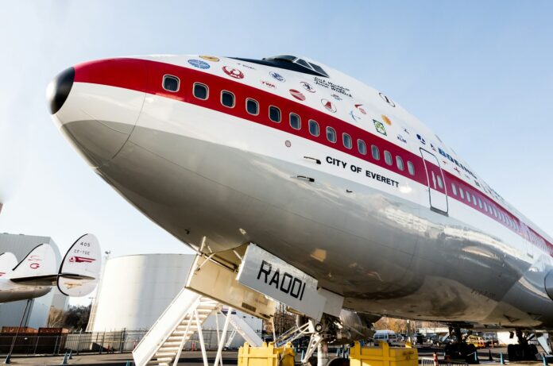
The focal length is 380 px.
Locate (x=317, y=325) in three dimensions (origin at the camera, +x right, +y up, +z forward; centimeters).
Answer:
(88, -306, 806)

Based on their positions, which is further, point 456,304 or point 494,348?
point 494,348

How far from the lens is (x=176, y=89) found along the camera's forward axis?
511 cm

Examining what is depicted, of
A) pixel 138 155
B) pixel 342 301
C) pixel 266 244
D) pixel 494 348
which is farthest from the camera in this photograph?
pixel 494 348

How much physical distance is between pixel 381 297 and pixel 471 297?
2641mm

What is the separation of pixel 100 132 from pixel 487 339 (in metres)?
70.5

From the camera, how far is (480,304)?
9430 mm

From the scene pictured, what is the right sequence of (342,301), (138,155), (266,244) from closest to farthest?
(138,155)
(266,244)
(342,301)

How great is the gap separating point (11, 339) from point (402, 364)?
1174 inches

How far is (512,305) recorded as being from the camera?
1060 cm

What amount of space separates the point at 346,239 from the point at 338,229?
0.28m

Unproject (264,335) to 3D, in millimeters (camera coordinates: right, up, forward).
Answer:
(-1394, -18460, 45531)

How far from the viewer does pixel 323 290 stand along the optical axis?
7.07m

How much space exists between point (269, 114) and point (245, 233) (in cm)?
182

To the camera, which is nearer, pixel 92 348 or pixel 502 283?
pixel 502 283

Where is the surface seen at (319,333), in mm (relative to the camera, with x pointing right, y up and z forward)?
(924, -3205, 8031)

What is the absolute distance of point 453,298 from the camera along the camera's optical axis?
8.59m

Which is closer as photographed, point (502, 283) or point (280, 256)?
point (280, 256)

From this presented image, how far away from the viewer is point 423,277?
7.40m

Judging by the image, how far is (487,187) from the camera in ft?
36.3

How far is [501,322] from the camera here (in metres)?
12.4

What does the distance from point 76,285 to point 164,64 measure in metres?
24.1

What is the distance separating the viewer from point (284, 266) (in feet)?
20.0
